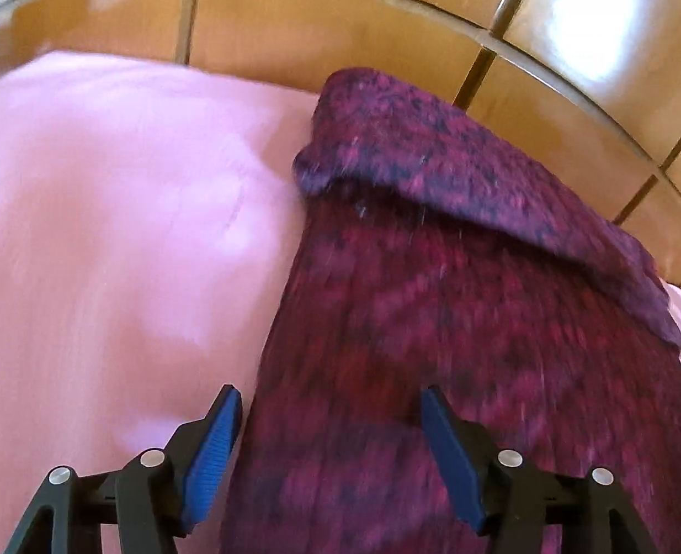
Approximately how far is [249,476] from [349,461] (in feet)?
0.11

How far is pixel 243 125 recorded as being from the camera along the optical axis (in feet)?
0.93

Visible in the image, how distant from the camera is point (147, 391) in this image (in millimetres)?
121

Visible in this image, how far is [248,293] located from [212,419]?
91 millimetres

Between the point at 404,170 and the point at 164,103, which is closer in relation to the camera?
the point at 404,170

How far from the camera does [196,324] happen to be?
149 mm

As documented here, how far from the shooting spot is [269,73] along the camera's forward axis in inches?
15.93

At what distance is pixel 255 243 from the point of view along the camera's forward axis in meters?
0.19

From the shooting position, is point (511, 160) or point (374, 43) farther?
point (374, 43)

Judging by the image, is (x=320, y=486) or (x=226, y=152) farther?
(x=226, y=152)

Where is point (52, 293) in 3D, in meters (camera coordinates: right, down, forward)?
(-0.151, 0.004, 0.132)

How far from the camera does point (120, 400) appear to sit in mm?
115

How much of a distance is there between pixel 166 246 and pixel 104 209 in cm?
5.9

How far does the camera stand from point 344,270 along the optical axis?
15.7 centimetres

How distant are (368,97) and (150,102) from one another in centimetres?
22.4

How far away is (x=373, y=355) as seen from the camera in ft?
0.42

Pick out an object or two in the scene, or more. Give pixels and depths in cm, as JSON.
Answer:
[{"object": "pink sheet", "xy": [57, 281], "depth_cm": 13.7}]

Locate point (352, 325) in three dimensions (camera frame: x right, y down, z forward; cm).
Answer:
(0.5, 1.9, 13.6)
